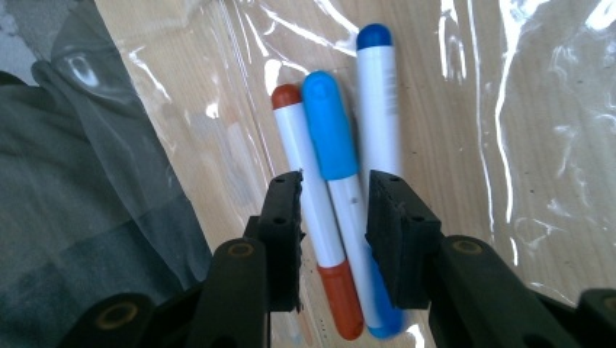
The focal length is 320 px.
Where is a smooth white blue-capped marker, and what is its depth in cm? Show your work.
Position in the image: (377, 83)
Opposite edges: (360, 110), (397, 108)
Apparent size = sqrt((397 - 360)^2 + (110 - 108)^2) = 37 px
Actual size: about 1.6 cm
Distance = focal length * actual size / apparent size = 320 * 1.6 / 37 = 13.8 cm
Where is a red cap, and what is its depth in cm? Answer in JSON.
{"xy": [285, 96], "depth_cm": 14.2}
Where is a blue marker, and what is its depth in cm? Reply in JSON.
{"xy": [327, 122], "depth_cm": 13.6}
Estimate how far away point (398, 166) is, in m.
0.14
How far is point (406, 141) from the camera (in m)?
0.14
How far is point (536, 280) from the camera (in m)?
0.14
